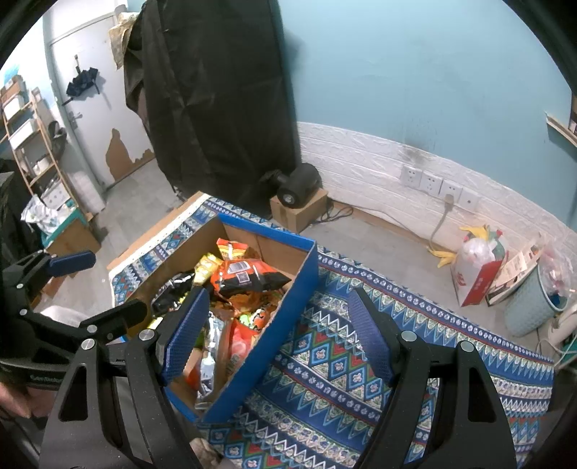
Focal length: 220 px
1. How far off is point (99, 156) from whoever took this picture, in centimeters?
Around 169 cm.
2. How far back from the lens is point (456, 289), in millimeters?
It's roughly 635 mm from the lens.
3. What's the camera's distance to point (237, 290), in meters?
The depth is 0.28 m.
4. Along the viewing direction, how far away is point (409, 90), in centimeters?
Depth: 53 cm.
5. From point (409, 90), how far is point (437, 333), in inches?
Roughly 28 in.
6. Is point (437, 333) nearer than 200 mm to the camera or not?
no
